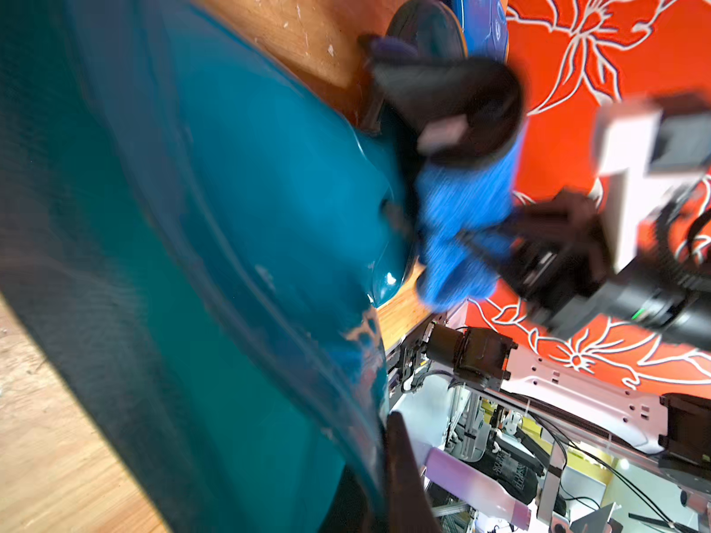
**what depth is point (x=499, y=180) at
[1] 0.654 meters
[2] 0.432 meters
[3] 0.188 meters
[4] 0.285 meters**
[3] 0.188 meters

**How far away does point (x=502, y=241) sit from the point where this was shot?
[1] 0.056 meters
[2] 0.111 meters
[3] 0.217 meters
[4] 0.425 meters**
[3] 0.217 meters

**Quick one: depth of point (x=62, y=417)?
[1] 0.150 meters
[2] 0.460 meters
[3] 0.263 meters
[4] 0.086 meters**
[1] 0.150 meters

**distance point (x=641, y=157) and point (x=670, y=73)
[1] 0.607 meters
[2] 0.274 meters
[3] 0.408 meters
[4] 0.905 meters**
[1] 0.607 meters

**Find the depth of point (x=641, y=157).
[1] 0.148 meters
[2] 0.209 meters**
[1] 0.148 meters

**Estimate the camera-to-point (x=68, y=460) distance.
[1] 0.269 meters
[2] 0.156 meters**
[2] 0.156 meters

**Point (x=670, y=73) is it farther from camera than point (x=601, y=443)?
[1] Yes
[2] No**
[1] Yes

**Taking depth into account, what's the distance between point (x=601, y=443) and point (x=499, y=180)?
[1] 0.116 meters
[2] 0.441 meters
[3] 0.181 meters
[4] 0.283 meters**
[2] 0.441 meters

